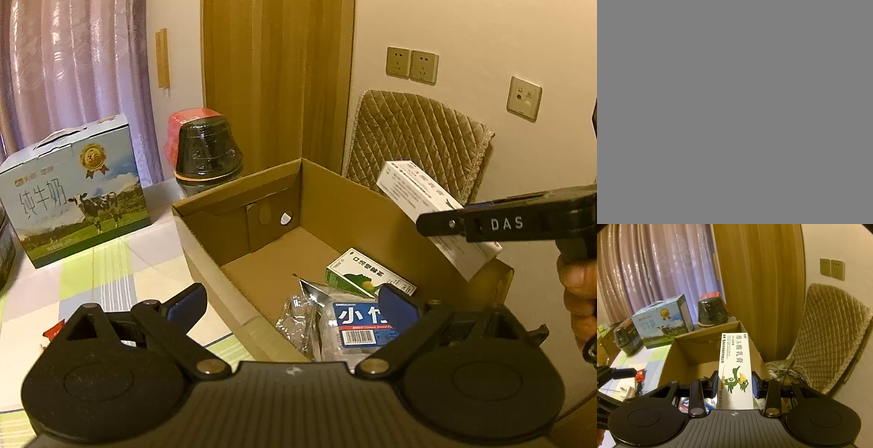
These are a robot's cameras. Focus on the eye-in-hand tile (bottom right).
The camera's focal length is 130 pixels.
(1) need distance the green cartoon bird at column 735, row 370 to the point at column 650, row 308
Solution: About 22.2 inches.
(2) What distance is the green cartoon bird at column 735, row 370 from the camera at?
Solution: About 5.2 inches.
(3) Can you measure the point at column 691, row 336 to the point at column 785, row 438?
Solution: About 14.7 inches.
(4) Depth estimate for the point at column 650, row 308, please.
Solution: About 19.3 inches.
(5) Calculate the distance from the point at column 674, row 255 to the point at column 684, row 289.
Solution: About 17.5 inches.
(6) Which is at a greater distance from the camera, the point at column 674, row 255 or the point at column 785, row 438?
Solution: The point at column 674, row 255.
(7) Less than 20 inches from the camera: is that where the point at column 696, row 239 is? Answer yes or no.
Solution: No.
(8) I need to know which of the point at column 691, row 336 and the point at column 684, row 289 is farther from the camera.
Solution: The point at column 684, row 289.
